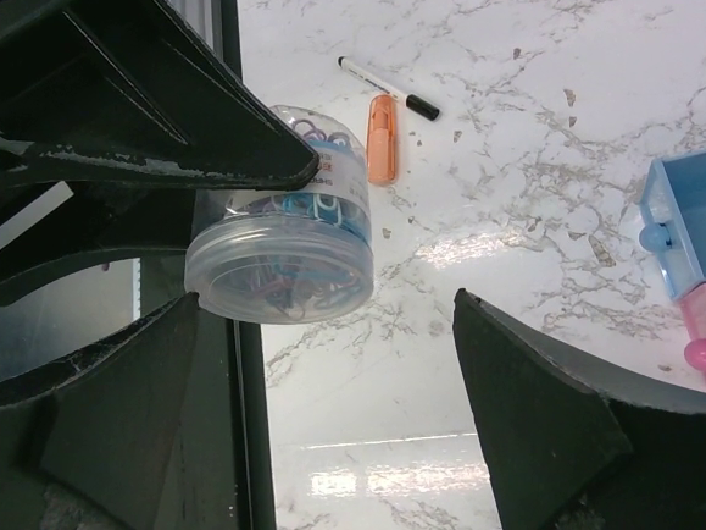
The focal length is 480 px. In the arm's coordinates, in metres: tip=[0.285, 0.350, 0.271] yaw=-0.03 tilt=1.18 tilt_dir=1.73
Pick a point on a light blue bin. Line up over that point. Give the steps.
Light blue bin: at (687, 237)
Spot straight below the gripper: (332, 308)
Offset right in the image: about 0.140 m
Offset up in the image: about 0.049 m
Image right, in the arm's axes = (cos(yaw), sin(yaw)) = (cos(-0.03), sin(-0.03)) = (1.000, -0.030)
Image up, in the arm's axes = (-sin(yaw), cos(yaw)) = (0.030, 1.000)
Move = offset right * image right + offset up * image up = 0.140 * (1.000, -0.030) + 0.049 * (0.030, 1.000) = (0.141, 0.045) m
Target = tip + move = (0.285, 0.350) + (0.141, 0.045) = (0.426, 0.395) m
Length of the move = sqrt(0.141^2 + 0.045^2) = 0.148 m
Lined up before moving (within 0.02 m)? 0.148 >= 0.02, so no
